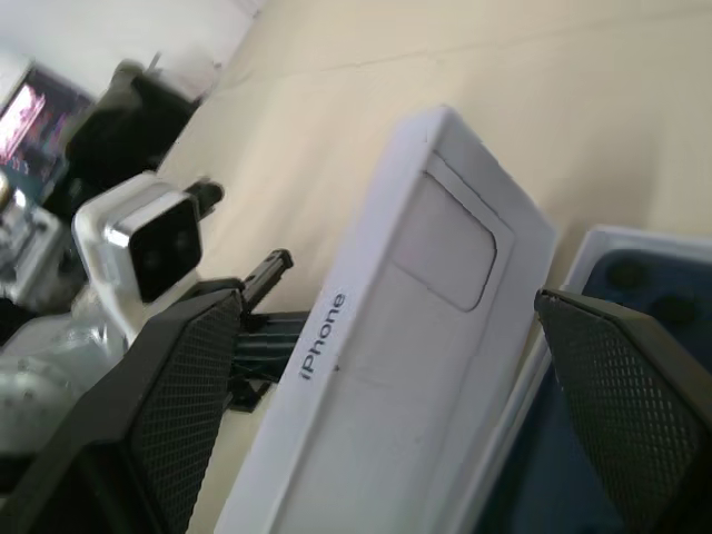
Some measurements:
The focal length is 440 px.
The image puts pixel (201, 476) at a depth of 7.6 centimeters.
The camera is separated from pixel (426, 353) by 13.0 centimeters.
Measured from the camera, pixel (464, 297) is 14.1 centimeters away.
The camera is separated from pixel (427, 219) by 12.1 centimeters.
Of pixel (120, 233) and pixel (260, 388), the one in front from the camera's view is pixel (120, 233).
The camera is separated from pixel (146, 220) by 18.9 centimeters.
